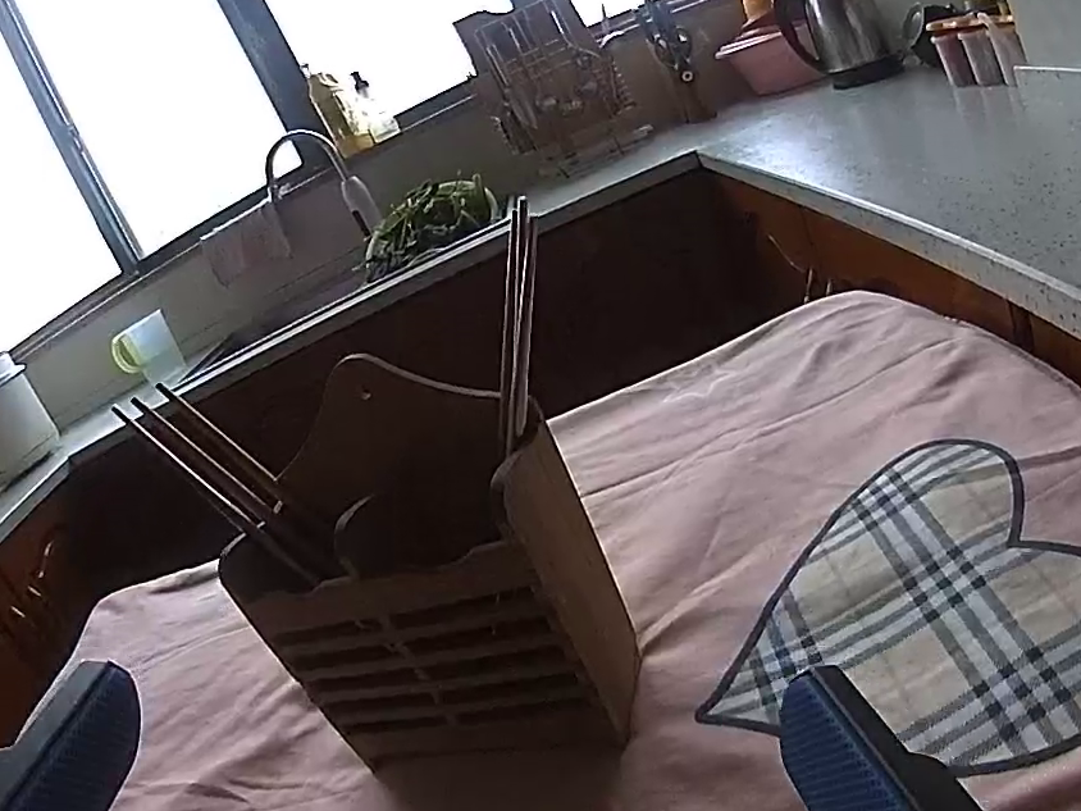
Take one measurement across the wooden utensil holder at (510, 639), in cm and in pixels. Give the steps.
Real size ≈ 18.6 cm
Edges: (330, 377), (491, 747)
Size in pixels = √((491 - 330)² + (747 - 377)²) = 404 px
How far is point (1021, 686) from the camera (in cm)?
22.6
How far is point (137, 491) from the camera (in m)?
1.635
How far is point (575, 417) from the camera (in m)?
0.648
